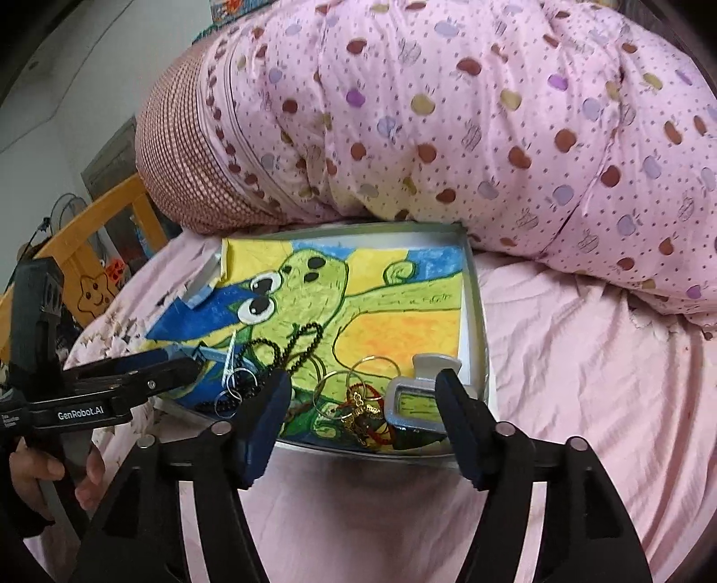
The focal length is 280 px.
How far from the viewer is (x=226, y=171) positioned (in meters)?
0.306

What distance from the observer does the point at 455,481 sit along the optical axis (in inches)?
5.98

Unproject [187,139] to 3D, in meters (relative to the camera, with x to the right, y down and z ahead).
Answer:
(-0.240, -0.224, 0.274)

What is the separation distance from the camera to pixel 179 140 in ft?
0.913

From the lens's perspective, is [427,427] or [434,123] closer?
[427,427]

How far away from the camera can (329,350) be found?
253mm

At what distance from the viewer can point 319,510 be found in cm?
15.4

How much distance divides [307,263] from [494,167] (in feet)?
0.807

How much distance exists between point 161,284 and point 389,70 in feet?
1.620

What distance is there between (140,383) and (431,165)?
271 millimetres

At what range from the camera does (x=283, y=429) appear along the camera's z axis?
20.0 centimetres

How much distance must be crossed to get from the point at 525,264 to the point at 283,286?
29.2 centimetres

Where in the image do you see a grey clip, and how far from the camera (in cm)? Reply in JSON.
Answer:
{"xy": [412, 395], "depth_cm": 19.0}

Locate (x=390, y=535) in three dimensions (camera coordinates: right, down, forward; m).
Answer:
(0.019, 0.153, 0.132)

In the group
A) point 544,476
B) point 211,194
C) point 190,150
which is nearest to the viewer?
point 544,476

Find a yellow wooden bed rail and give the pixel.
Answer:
(112, 211)

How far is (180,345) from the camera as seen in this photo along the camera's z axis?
25.6 cm

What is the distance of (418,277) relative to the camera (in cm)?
29.3
